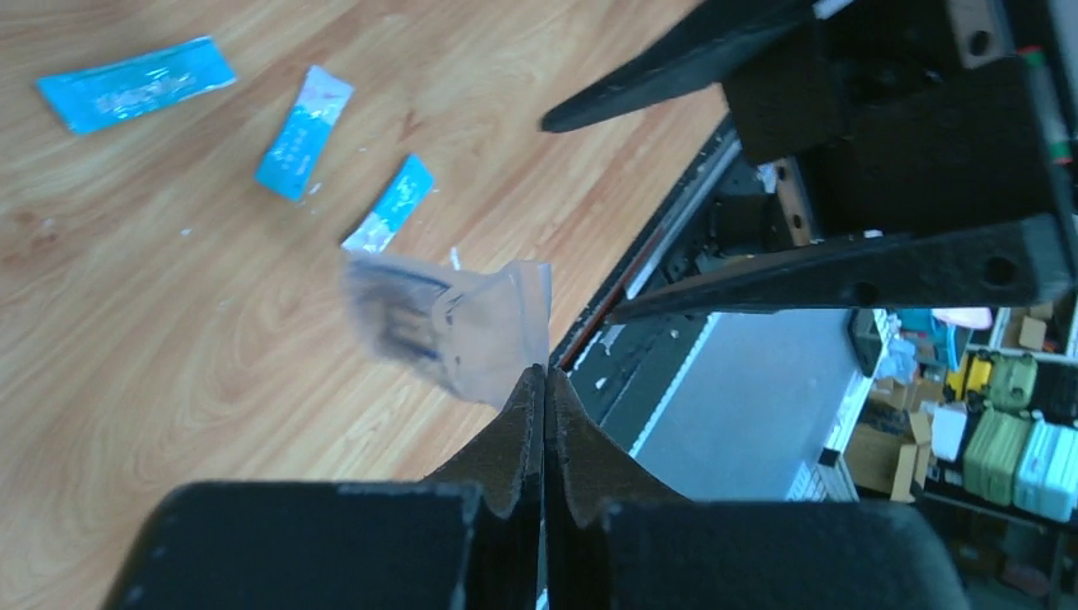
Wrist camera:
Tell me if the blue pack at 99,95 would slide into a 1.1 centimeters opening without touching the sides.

no

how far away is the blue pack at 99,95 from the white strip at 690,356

50.7 centimeters

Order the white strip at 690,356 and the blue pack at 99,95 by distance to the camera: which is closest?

the blue pack

